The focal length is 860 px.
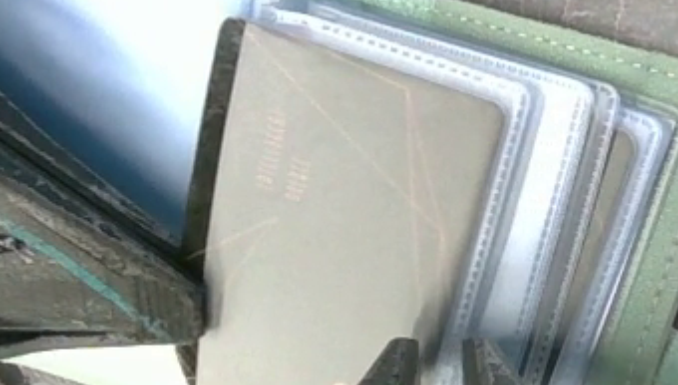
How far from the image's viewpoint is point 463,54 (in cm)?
14.5

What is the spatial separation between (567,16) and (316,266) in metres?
0.063

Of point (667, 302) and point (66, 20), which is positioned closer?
point (667, 302)

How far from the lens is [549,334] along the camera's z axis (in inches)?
5.50

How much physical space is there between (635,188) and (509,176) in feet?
0.066

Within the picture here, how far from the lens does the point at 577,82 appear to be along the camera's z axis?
0.439 ft

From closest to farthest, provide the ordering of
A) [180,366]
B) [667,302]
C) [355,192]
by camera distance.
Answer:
[667,302] → [355,192] → [180,366]

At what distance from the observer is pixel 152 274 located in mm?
163

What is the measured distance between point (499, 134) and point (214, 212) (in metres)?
0.060

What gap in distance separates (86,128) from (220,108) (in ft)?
0.094

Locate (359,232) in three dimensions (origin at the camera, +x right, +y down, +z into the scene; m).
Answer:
(0.004, 0.007, 0.155)

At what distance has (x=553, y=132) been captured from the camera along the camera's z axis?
0.444 feet

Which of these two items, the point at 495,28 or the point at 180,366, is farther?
the point at 180,366

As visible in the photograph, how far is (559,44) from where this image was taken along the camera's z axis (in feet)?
0.482

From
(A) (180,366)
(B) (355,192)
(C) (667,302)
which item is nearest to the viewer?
(C) (667,302)

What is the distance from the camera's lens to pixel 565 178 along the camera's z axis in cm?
13.5

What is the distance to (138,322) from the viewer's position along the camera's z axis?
0.167 m

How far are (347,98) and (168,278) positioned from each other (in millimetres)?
48

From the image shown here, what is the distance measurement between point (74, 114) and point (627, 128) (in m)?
0.106

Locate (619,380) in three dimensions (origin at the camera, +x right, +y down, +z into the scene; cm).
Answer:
(4.6, 3.1, 13.5)

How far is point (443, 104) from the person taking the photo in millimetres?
145

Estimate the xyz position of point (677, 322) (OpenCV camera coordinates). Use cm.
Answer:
(5.5, 2.1, 13.4)

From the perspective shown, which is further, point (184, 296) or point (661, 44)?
point (184, 296)
